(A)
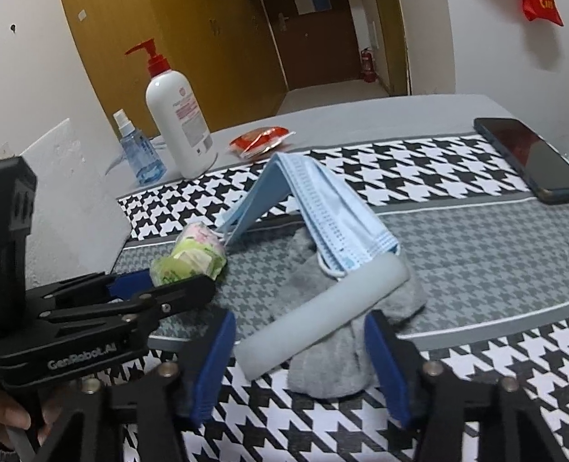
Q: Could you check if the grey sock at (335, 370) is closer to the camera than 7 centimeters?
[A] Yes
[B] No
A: B
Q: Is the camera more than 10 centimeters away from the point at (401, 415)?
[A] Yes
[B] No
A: B
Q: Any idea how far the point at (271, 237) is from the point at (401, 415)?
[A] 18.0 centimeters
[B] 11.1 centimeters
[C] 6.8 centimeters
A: A
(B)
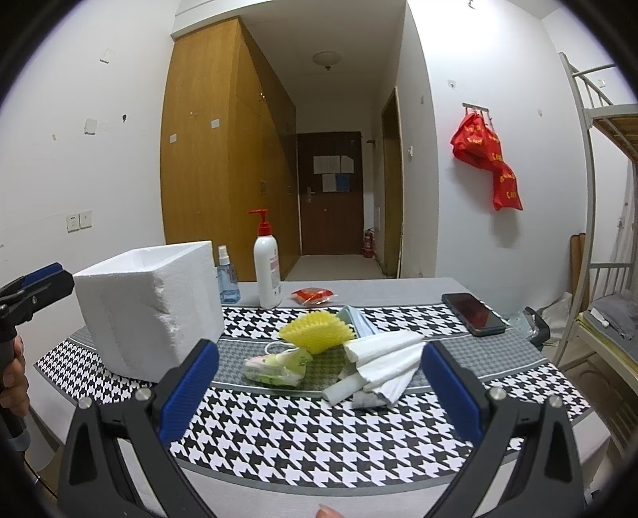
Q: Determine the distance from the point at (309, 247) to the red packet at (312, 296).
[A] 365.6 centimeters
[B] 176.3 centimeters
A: A
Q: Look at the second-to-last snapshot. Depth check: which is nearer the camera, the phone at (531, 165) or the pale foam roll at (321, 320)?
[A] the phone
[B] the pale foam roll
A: B
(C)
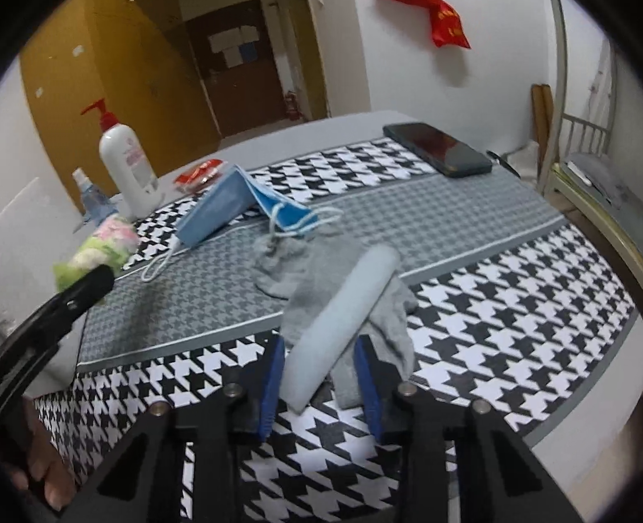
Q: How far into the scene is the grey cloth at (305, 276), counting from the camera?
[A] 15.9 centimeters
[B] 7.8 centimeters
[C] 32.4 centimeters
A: A
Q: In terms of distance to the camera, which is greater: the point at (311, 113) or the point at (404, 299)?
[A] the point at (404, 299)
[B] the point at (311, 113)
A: B
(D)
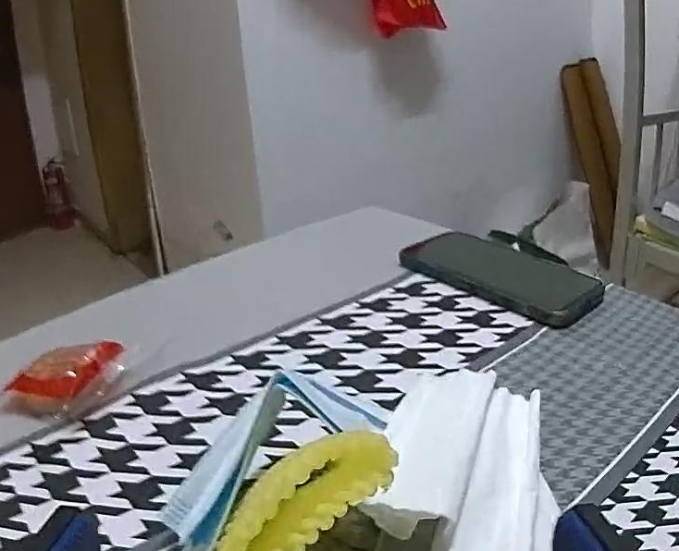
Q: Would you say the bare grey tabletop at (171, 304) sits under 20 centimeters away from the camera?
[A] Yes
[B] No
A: B
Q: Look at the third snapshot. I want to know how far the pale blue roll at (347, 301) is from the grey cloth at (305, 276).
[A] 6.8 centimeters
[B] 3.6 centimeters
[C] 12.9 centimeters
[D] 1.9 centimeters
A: B
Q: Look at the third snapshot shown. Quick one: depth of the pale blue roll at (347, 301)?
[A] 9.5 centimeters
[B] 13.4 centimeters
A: B
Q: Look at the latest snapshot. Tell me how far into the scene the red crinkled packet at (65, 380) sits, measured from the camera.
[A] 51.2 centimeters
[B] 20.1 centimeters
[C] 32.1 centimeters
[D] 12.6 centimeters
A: C
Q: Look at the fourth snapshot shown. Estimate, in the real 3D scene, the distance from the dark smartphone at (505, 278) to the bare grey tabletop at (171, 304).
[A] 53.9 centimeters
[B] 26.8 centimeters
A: B
